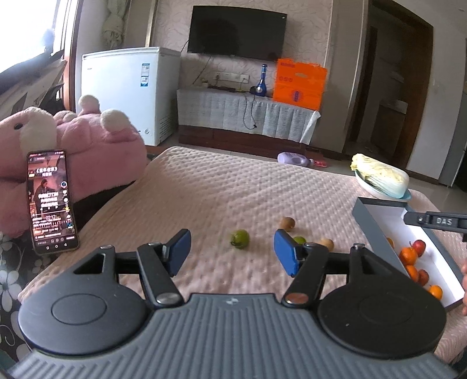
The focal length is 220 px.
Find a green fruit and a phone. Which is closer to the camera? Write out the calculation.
Green fruit: pixel (240, 238), depth ≈ 30.2 cm
Phone: pixel (54, 232), depth ≈ 22.8 cm
Compare the depths: 22.8 < 30.2
Closer: phone
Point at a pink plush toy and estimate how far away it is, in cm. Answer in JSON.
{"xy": [104, 147], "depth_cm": 33.4}
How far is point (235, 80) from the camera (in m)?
2.001
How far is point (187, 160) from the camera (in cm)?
55.3
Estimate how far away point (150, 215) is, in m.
0.345
